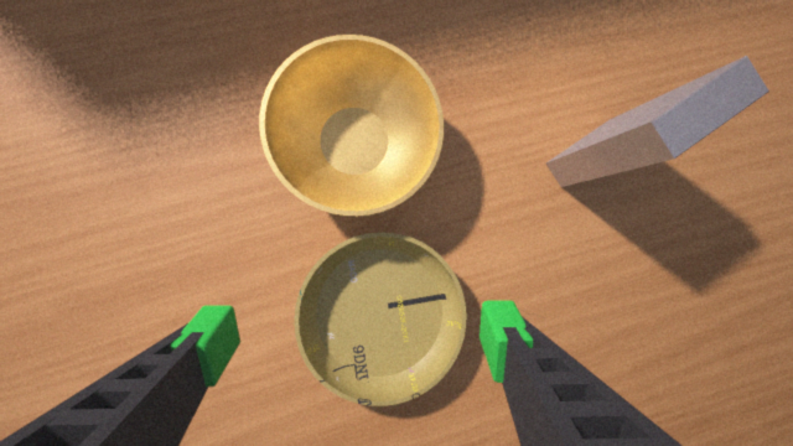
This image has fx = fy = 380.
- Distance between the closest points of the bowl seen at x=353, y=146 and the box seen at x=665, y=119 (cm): 10.9
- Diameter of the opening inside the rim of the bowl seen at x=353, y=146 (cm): 13.1
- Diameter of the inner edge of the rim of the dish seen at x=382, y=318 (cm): 13.3
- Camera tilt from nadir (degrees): 6
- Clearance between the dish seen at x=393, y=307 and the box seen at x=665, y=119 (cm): 13.4
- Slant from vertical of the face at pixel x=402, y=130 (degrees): 51
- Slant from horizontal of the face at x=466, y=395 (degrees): 0
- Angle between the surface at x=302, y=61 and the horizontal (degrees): 76
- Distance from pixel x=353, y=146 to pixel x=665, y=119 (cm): 22.6
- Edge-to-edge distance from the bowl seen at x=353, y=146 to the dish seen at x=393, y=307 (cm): 2.0
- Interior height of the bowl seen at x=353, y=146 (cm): 4.9
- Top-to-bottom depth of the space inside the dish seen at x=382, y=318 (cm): 2.5
